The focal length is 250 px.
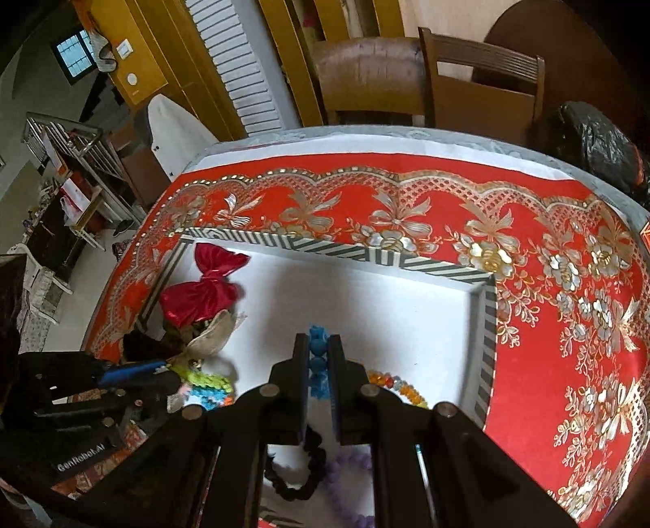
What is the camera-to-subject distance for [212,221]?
32.2 cm

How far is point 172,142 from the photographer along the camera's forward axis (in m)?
0.641

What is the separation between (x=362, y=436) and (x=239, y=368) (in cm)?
16.5

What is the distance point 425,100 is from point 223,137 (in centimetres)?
81.3

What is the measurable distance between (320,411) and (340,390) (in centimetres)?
11.2

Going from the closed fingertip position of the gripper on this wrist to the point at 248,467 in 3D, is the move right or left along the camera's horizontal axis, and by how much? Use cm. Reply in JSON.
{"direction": "left", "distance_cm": 1.7}

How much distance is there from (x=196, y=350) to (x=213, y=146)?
46.6cm

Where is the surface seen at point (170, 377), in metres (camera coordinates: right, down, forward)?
(-0.097, 0.067, 0.139)

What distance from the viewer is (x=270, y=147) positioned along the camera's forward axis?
0.389 m

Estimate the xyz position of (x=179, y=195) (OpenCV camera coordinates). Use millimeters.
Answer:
(-247, -151, 392)

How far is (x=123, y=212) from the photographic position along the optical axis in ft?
5.986

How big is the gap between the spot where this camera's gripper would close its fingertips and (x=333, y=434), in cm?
8.8

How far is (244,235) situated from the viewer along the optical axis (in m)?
0.242

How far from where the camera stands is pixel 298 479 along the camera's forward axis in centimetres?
14.4

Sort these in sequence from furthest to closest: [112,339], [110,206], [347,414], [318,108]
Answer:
[110,206], [318,108], [112,339], [347,414]

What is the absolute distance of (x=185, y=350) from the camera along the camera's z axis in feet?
0.636

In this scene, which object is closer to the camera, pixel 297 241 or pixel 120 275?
pixel 297 241

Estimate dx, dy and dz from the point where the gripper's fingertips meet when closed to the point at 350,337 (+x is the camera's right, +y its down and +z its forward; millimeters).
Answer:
(28, 12, 67)

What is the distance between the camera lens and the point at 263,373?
19.8 centimetres

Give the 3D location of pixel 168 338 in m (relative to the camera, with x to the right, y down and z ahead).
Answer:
(-0.139, 0.059, 0.205)

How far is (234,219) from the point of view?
0.310 metres

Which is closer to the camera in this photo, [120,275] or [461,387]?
[461,387]

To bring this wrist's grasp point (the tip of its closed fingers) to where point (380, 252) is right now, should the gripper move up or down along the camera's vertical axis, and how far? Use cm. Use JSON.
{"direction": "up", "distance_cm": 5.7}

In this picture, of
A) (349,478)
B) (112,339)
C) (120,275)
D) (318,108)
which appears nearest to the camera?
(349,478)

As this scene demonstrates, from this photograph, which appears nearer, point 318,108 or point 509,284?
point 509,284

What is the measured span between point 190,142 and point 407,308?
2.762 ft

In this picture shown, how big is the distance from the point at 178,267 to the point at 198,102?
2.895 feet
